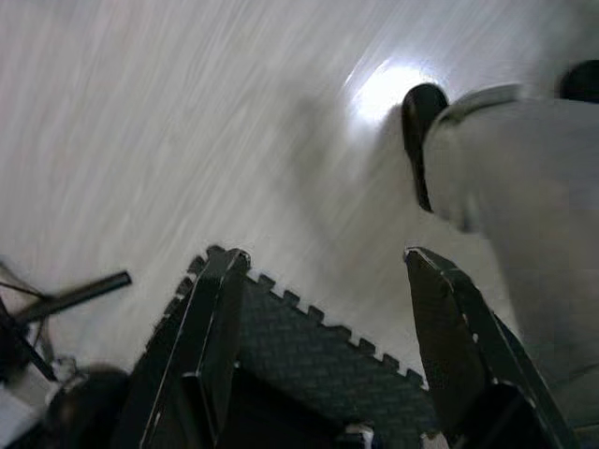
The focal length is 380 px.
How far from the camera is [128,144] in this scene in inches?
26.64

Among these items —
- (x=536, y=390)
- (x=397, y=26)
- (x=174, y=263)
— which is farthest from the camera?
(x=174, y=263)

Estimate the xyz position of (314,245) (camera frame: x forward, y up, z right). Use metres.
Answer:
(0.683, -0.039, 0.018)

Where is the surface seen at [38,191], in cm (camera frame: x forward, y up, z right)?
(73.5, 6.3, -51.1)

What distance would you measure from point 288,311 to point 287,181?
24.7cm

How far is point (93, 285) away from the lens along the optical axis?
77.6 cm

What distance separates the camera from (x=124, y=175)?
0.698 meters

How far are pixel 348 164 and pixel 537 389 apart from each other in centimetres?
57.9

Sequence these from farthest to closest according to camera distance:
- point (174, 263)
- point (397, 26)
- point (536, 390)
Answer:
point (174, 263), point (397, 26), point (536, 390)

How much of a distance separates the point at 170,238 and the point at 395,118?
17.92 inches

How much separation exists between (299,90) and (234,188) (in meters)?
0.199

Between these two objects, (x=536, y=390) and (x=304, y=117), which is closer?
(x=536, y=390)

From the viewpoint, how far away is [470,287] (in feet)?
0.274

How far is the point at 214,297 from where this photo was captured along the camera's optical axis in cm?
8.2

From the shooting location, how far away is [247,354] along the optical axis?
0.756 m

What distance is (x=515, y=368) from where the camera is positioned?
6.8 centimetres

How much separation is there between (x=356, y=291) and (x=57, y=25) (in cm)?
68.4

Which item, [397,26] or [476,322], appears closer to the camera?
[476,322]

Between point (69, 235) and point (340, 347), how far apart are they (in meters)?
0.574

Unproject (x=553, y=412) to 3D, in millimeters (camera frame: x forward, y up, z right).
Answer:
(63, -31, 41)

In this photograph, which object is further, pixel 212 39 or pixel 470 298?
pixel 212 39

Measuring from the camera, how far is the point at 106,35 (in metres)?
0.628

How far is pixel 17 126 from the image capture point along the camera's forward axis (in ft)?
2.286
